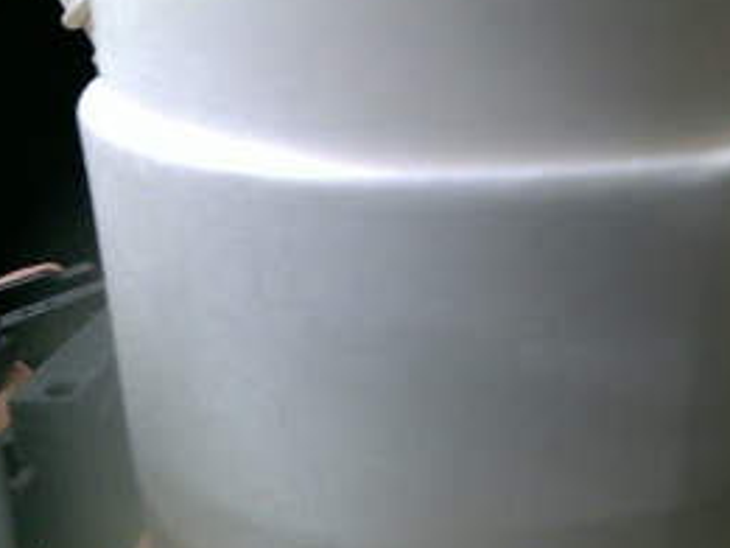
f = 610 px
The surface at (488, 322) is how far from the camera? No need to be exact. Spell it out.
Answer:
Four centimetres
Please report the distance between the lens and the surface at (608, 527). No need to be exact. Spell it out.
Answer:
Five centimetres
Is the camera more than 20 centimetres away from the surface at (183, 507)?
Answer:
No
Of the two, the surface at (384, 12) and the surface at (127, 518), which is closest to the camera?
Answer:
The surface at (384, 12)
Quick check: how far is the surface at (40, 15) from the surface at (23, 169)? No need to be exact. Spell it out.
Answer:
Twenty-nine centimetres
